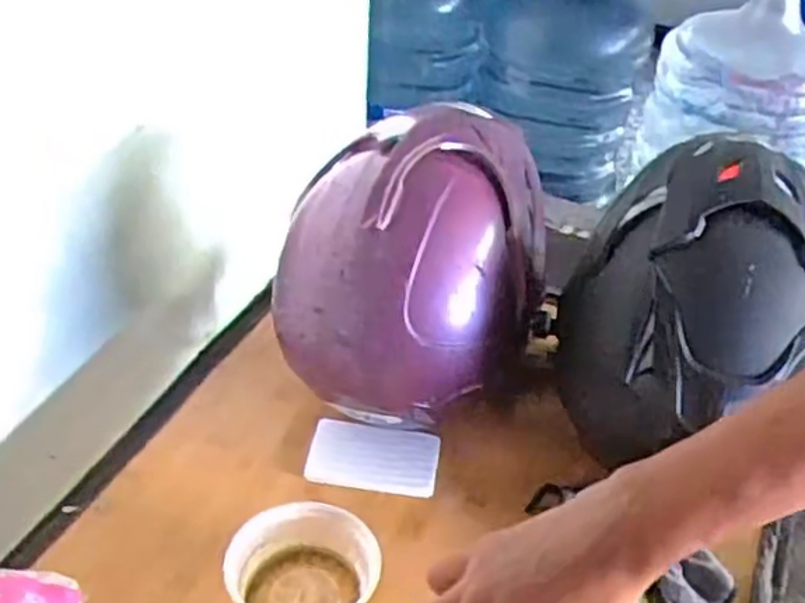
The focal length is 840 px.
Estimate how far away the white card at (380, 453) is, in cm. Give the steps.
Edge pixels: (308, 450), (438, 469)
Real size ≈ 12.6 cm
Size in the image = √((438 - 308)² + (469 - 450)²) = 131 px
Distance from the camera = focal length × real size / size in the image = 840 × 12.6 / 131 = 80.8 cm
